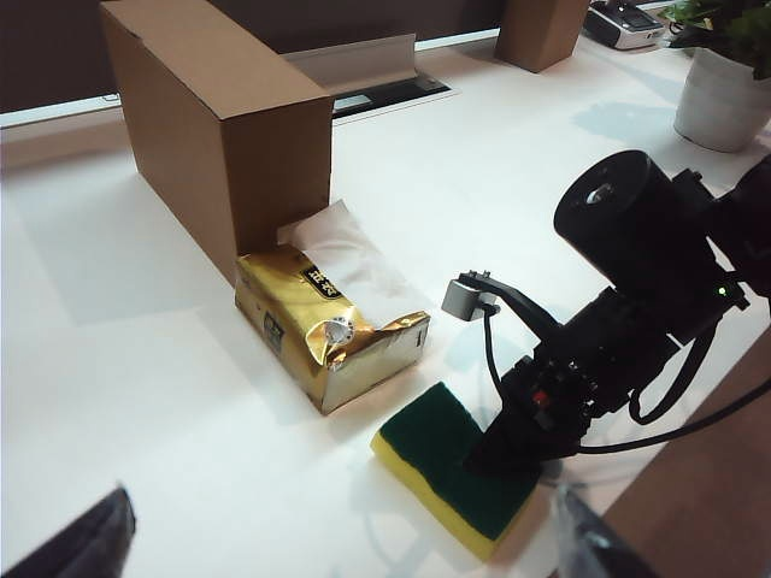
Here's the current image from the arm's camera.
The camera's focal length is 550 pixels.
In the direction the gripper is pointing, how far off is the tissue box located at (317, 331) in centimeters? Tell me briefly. 26.4 cm ahead.
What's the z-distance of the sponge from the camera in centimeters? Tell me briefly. 37.2 cm or so.
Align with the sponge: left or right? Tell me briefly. I'd say right.
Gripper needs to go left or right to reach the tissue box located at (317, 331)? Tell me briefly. That's left.
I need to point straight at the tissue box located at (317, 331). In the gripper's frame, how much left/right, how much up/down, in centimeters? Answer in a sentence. Move the gripper 5.0 cm to the left and 13.7 cm down.
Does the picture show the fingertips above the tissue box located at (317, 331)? No.
